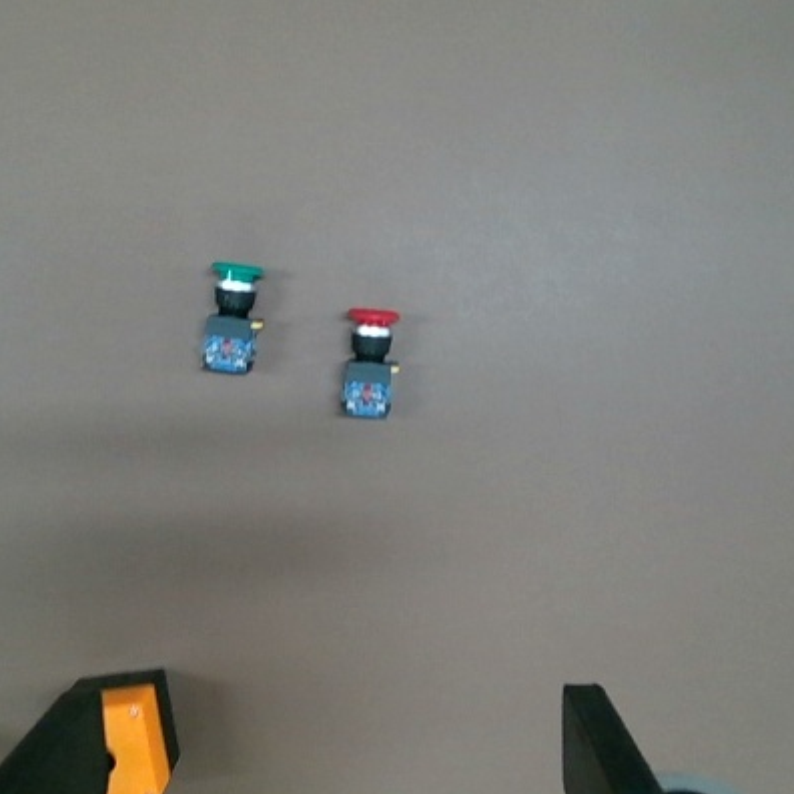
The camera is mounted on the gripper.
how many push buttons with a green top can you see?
there's just one with a green top.
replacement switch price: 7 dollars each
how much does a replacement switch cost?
7 dollars each
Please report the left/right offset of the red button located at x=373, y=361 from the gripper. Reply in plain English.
Centering the tool tip on the red button located at x=373, y=361 calls for a sideways translation of 0.6cm to the right.
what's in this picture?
two push button switches, one with a green top and one with a red top, are lying on a plain grey surface, with dark gripper fingers at the bottom edge.
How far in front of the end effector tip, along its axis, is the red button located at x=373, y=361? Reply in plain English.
Depth-wise, along the approach, the red button located at x=373, y=361 lies in front of the fingers by 41.6cm.
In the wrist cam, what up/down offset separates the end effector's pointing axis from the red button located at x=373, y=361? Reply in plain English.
The tool-frame vertical offset from the gripper line to the red button located at x=373, y=361 comes out to 5.3cm up.
